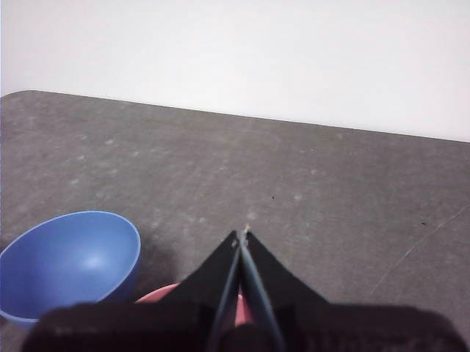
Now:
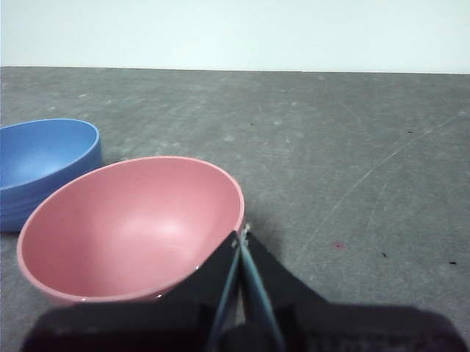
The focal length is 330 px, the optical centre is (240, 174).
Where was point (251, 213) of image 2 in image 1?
hidden
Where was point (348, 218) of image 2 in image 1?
hidden
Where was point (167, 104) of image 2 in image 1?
[191, 161]
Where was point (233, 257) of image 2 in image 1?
on the gripper
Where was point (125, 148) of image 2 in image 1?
[154, 221]
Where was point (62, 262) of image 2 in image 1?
out of view
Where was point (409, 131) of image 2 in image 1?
[423, 222]
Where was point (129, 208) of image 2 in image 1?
hidden
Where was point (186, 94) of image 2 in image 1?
[209, 149]
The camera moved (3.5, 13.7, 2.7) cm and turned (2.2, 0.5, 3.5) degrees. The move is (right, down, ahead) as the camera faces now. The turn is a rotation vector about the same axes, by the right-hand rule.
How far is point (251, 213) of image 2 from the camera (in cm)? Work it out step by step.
Same point in image 1: hidden, so can't triangulate
Depth by eye ~ 34.0 cm
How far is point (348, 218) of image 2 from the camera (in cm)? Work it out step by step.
Same point in image 1: hidden, so can't triangulate
Depth by eye ~ 32.4 cm
